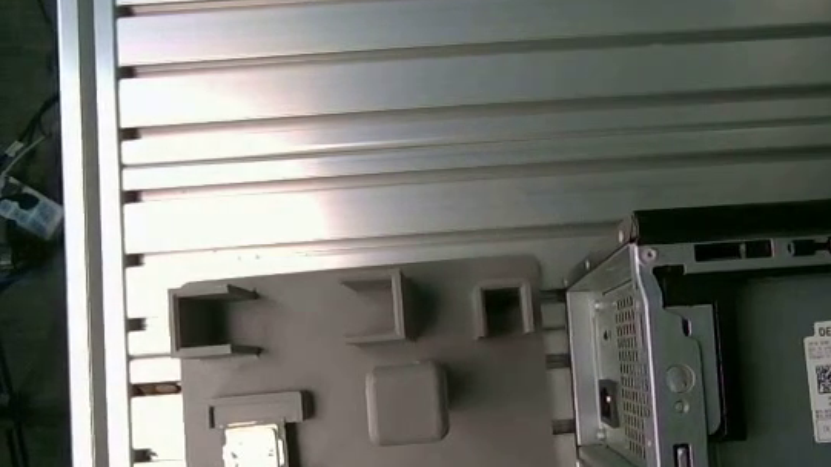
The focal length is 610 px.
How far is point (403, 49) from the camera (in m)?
0.38
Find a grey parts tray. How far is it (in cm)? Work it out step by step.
Pixel: (311, 400)
Edges: (187, 458), (550, 424)
Apparent size = sqrt((550 - 187)^2 + (458 - 424)^2) = 365 px
True size: about 21.7 cm
Distance = focal length * true size / apparent size = 610 * 21.7 / 365 = 36.3 cm
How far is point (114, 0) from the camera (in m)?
0.38
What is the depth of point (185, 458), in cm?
36.8
